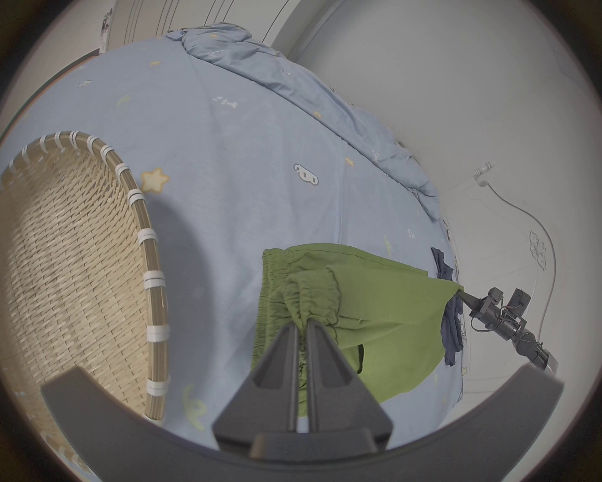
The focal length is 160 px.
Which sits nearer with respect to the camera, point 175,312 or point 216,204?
point 175,312

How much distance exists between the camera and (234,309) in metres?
0.145

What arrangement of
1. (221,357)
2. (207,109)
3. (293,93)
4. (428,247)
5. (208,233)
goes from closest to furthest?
1. (221,357)
2. (208,233)
3. (207,109)
4. (293,93)
5. (428,247)

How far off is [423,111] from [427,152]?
1.436 ft

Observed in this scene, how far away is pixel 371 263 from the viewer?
27.4 centimetres

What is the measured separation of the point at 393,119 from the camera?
42.98 inches

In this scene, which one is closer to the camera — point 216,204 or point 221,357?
point 221,357

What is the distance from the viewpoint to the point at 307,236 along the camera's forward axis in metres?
0.225

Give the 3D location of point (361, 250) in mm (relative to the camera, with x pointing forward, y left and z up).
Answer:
(271, -104, -16)

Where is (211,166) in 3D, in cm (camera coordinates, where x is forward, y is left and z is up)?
(18.3, 11.7, 9.7)

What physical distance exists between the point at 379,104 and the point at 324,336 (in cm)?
164.9

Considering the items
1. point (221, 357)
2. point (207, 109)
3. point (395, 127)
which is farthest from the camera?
point (395, 127)

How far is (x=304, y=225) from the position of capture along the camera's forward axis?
0.756ft

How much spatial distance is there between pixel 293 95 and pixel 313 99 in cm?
6.8

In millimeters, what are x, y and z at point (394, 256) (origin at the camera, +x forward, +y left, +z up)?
(347, -219, -37)

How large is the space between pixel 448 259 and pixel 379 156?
2.333 feet

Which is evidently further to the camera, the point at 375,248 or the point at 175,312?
the point at 375,248

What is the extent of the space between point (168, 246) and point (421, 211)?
35.11 inches

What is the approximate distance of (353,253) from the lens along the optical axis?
255mm

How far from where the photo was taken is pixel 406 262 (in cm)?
37.6

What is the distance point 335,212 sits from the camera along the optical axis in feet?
0.912

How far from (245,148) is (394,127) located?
1.576 m

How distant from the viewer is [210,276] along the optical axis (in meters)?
0.143
